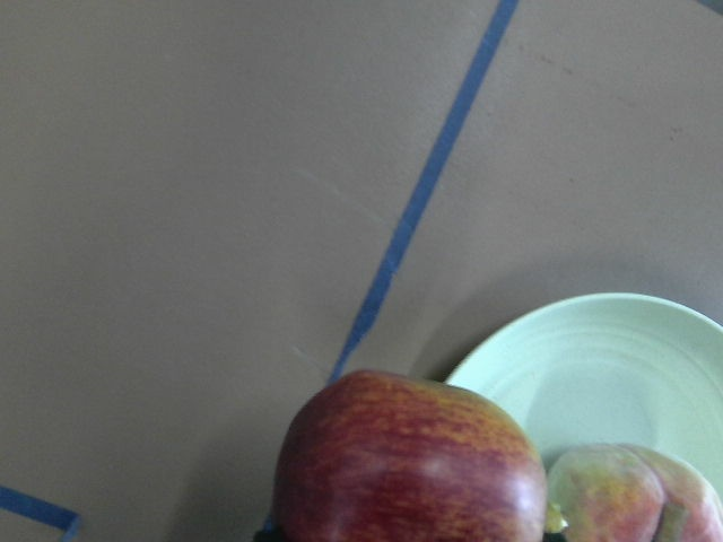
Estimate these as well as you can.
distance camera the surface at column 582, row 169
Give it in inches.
11.7

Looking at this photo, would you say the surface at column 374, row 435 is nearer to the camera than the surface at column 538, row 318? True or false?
true

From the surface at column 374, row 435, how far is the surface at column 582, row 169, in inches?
8.5

